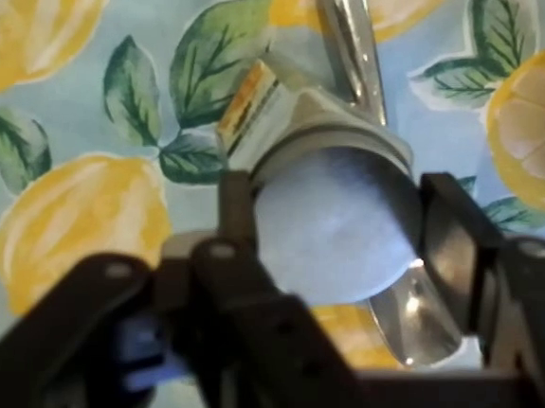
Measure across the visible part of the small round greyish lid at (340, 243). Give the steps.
Physical size ≈ 3.9 cm
Opposite edges: (332, 148), (346, 302)
Size in pixels = √((346 − 332)² + (302 − 148)²) = 155 px
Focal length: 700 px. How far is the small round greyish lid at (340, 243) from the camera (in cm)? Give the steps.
Distance from the camera = focal length × physical size / size in pixels = 700 × 3.9 / 155 = 17.6 cm
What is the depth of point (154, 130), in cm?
27.4
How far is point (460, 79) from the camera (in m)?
0.278
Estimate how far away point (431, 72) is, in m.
0.277
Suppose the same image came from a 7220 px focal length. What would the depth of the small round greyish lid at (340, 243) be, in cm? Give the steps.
Distance from the camera = focal length × physical size / size in pixels = 7220 × 3.9 / 155 = 181.7 cm
